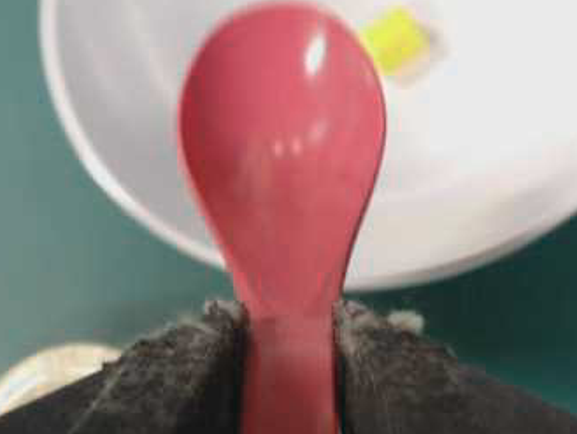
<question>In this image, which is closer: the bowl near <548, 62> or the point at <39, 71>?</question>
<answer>The closer one is the bowl near <548, 62>.</answer>
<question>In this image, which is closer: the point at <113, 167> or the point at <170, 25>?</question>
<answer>The closer one is the point at <113, 167>.</answer>
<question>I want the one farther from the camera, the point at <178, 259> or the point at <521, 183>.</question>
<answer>The farther one is the point at <178, 259>.</answer>
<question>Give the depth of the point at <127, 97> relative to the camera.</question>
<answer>About 28.9 centimeters.</answer>
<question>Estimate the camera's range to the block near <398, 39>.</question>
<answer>Estimated at 31.1 centimeters.</answer>
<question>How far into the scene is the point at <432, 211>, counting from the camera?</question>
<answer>It's about 28.7 centimeters away.</answer>
